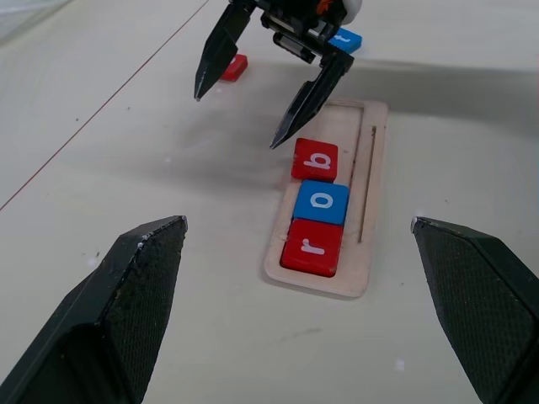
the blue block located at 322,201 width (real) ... 30 millimeters
